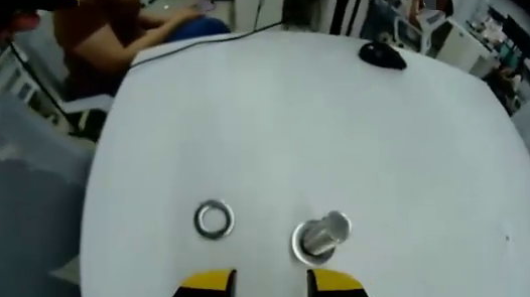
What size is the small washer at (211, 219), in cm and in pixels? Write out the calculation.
Actual size ≈ 3.6 cm
Opposite edges: (193, 219), (234, 219)
Apparent size = 234 - 193 = 41 px
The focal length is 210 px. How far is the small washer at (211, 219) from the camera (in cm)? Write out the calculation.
Depth = focal length · actual size / apparent size = 210 · 3.6 / 41 = 18.4 cm
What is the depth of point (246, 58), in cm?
29.7
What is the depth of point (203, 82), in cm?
26.7
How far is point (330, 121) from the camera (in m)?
0.24
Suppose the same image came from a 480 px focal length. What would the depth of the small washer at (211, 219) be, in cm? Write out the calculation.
Depth = focal length · actual size / apparent size = 480 · 3.6 / 41 = 42.1 cm
